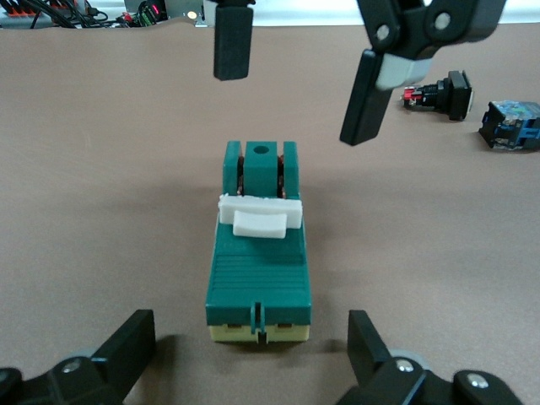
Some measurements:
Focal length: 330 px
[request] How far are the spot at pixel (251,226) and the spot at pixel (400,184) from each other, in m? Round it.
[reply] They're about 0.15 meters apart.
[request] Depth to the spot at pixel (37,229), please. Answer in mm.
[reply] Close to 206 millimeters.
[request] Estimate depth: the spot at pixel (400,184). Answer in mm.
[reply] Roughly 244 millimeters.
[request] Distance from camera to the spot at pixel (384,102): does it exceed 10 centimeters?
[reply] yes
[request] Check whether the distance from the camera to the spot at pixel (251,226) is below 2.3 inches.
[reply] no
